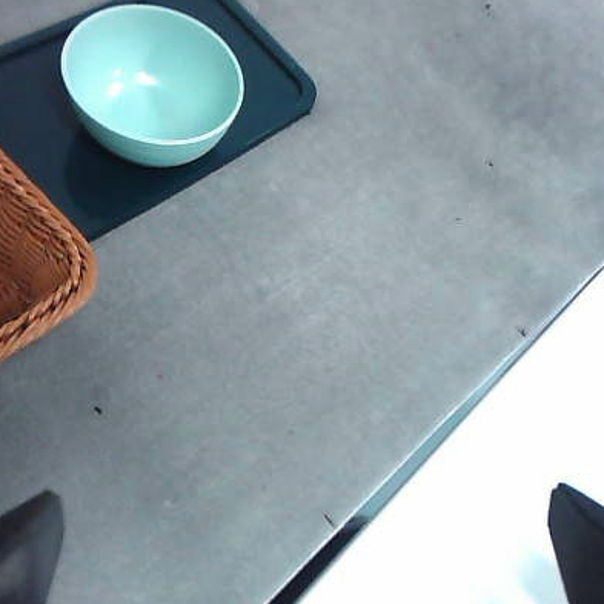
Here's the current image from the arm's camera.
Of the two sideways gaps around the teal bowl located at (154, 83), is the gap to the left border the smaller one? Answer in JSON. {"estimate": "yes"}
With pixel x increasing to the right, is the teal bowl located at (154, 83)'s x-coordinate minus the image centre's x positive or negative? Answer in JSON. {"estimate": "negative"}
